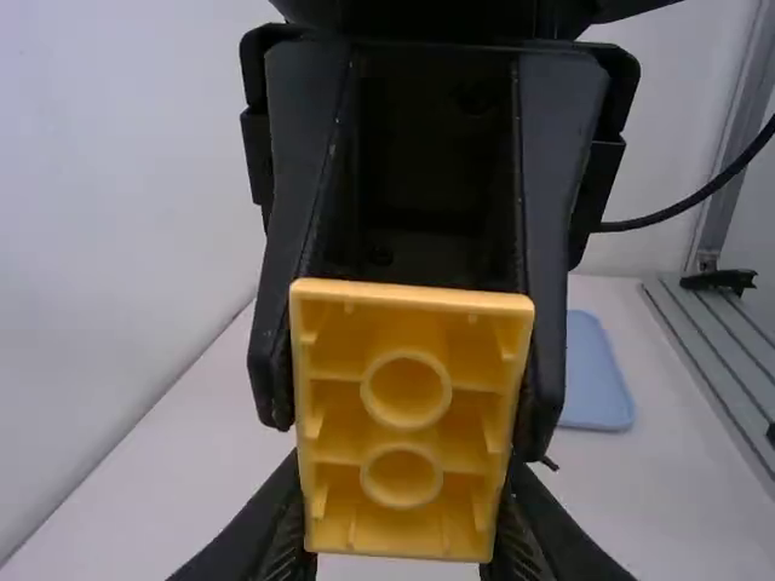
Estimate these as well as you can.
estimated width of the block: 3.3 centimeters.
